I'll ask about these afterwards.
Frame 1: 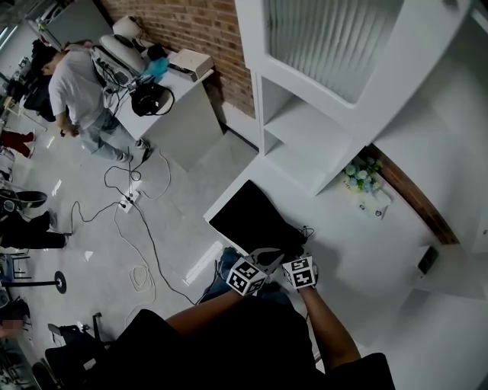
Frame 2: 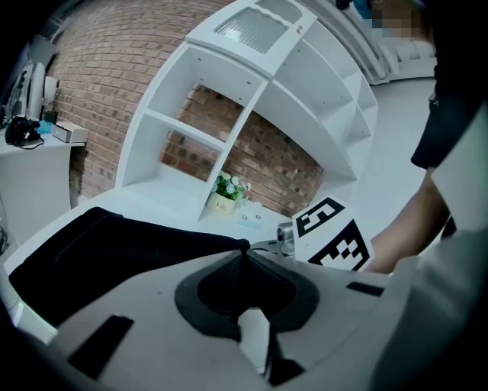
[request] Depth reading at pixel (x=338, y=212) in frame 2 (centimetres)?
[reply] 8.4 centimeters
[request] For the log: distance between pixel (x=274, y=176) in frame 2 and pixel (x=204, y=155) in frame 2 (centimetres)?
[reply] 43.1 centimeters
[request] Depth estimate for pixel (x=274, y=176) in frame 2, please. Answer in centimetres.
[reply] 71.1 centimeters
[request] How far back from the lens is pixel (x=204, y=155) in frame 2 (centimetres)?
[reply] 57.6 centimeters
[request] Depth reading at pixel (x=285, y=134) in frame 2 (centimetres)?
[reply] 63.7 centimeters
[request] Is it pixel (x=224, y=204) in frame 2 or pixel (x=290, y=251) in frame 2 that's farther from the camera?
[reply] pixel (x=224, y=204) in frame 2
